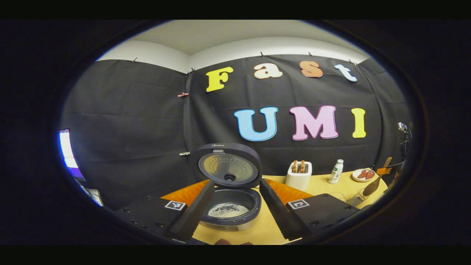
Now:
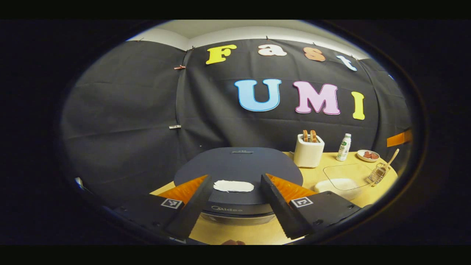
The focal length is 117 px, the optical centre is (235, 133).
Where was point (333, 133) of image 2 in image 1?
[331, 156]
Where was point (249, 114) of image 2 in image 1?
[249, 144]
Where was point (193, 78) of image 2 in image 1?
[196, 106]
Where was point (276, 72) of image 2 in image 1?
[272, 98]
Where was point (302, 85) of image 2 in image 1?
[299, 111]
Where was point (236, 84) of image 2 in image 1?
[235, 114]
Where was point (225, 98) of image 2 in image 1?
[227, 128]
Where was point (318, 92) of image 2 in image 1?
[315, 117]
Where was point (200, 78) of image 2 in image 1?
[203, 107]
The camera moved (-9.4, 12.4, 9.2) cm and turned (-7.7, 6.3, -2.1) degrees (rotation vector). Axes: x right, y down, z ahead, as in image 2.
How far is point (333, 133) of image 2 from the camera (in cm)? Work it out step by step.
Match in image 1: (331, 156)
Lens distortion: too large to triangulate
Estimated depth ≈ 67.2 cm
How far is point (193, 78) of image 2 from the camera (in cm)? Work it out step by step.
Match in image 1: (196, 106)
Lens distortion: too large to triangulate
Estimated depth ≈ 86.3 cm
